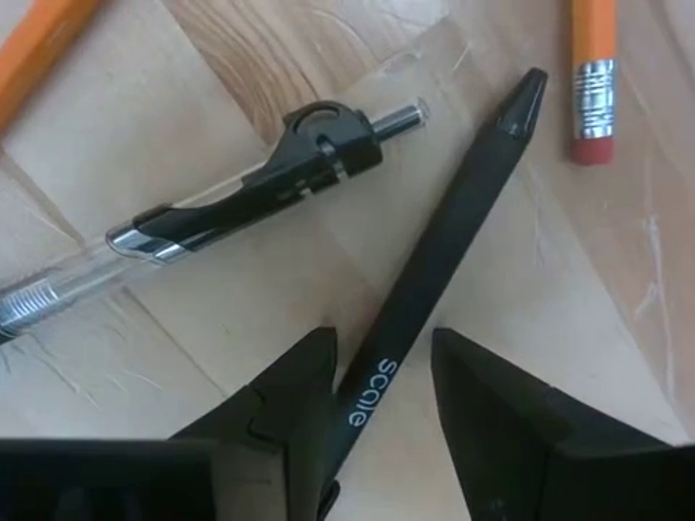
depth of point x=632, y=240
104 mm

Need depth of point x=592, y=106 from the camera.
90 mm

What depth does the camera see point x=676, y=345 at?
112 mm

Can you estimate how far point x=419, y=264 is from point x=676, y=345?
68 mm

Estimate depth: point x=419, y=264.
97 mm

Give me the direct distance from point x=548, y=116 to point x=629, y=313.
50 mm

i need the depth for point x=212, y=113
91 mm

